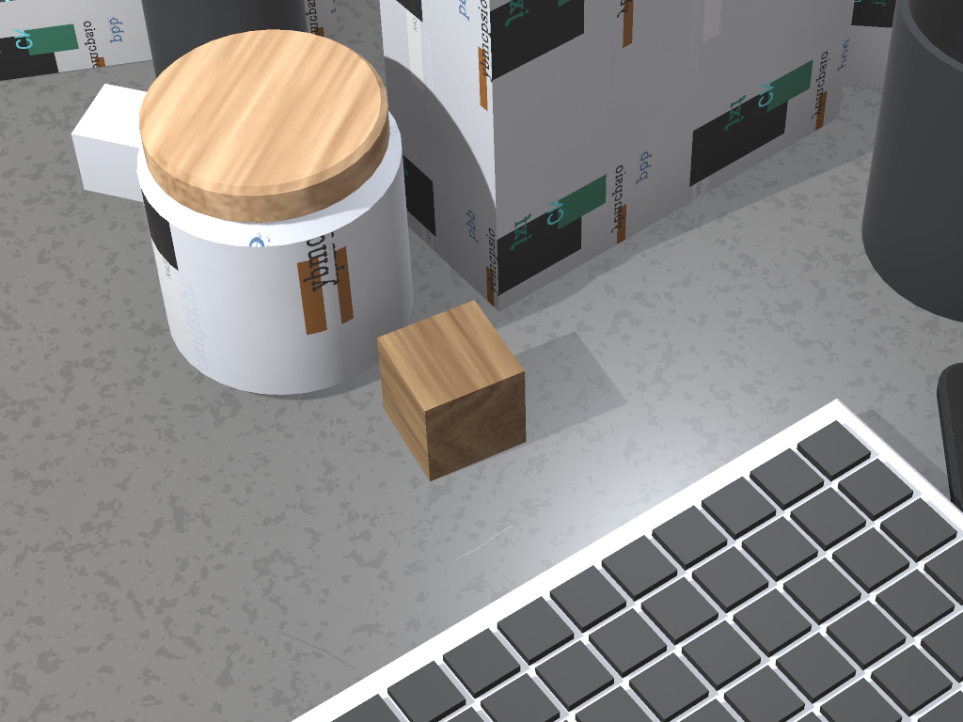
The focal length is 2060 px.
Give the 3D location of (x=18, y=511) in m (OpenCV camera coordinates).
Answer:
(-0.146, 0.048, 0.650)

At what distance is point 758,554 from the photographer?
2.001 feet

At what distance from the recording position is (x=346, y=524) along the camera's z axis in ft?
2.109

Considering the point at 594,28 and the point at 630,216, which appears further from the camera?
the point at 630,216

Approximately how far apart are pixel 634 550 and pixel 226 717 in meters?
0.129

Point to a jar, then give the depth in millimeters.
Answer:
(276, 210), 614 millimeters

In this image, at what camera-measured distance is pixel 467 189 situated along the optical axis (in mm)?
675

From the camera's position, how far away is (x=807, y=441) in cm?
63.8

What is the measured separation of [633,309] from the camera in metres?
0.701

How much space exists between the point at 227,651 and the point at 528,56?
0.661 ft

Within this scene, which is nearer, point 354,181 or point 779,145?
point 354,181

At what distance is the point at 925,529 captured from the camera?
61.4 centimetres

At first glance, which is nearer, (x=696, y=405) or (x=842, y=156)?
(x=696, y=405)

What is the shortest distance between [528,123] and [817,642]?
0.185 m

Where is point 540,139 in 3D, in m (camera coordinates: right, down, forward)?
(0.019, -0.071, 0.657)

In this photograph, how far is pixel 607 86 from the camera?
2.172 ft

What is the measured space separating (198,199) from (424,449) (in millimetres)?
105

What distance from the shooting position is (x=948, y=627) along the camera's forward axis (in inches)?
23.26
